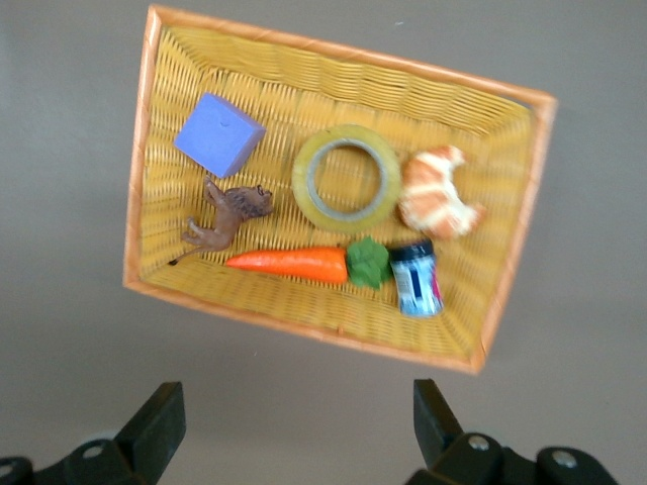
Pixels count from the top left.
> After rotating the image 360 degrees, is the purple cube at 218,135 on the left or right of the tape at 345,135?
left
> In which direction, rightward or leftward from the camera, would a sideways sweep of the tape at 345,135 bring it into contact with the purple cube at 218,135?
leftward
